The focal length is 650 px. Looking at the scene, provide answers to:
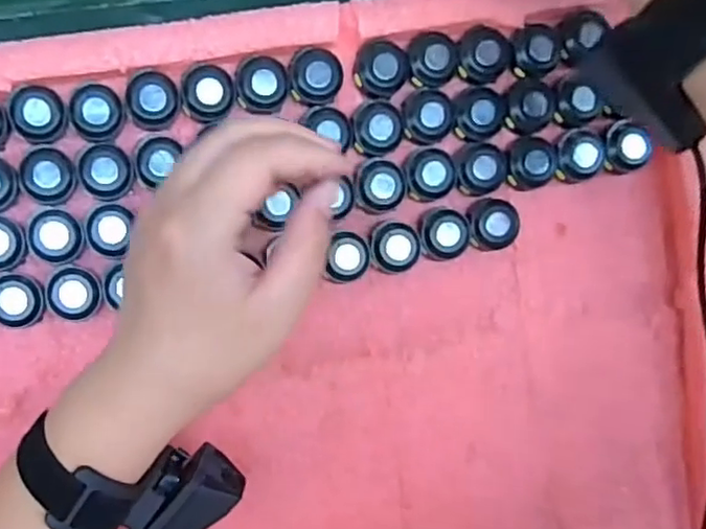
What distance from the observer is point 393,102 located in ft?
1.30

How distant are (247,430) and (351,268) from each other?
11.0 cm

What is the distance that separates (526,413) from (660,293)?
0.367 ft

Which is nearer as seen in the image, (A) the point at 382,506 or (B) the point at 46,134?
(B) the point at 46,134

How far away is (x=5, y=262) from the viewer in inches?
12.51

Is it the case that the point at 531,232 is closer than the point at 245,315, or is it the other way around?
the point at 245,315

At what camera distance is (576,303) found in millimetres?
428

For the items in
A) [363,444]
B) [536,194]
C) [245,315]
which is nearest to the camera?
[245,315]

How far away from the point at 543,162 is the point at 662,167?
79 mm

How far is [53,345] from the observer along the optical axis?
33.3 centimetres

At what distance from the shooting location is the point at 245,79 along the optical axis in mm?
363

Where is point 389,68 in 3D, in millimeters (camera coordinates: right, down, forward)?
(17, -106, 387)

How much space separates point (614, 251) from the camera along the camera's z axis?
43.8cm

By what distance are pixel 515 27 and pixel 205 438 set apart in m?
0.29

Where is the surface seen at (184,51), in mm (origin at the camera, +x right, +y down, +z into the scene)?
(-91, -112, 353)

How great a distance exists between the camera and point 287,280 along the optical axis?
0.815ft

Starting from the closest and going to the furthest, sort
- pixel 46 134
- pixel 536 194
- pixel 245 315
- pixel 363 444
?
pixel 245 315, pixel 46 134, pixel 363 444, pixel 536 194

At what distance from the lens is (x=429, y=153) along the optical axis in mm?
399

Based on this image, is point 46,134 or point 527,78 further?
point 527,78

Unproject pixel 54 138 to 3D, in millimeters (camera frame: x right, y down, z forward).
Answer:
(-159, -67, 334)

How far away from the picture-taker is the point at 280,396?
36.8 centimetres

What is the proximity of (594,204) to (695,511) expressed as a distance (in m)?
0.21

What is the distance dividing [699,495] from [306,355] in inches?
10.56
